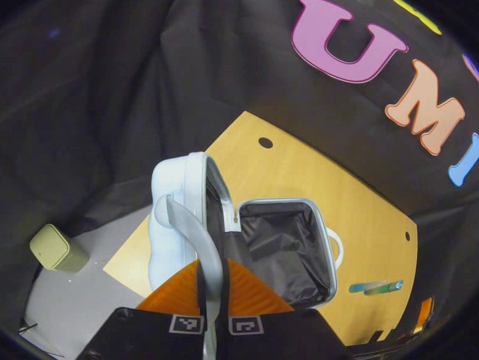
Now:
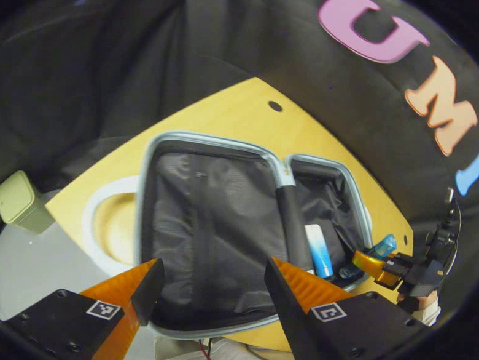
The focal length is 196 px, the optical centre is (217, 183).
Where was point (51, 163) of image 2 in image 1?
[75, 212]
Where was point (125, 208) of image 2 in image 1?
hidden
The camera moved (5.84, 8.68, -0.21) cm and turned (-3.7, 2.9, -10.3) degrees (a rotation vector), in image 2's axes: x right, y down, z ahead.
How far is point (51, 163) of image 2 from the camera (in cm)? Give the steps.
In image 1: (75, 212)
Lens distortion: too large to triangulate
Estimated depth ≈ 64.1 cm
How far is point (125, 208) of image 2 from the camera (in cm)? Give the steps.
In image 1: hidden, so can't triangulate
Estimated depth ≈ 23.1 cm
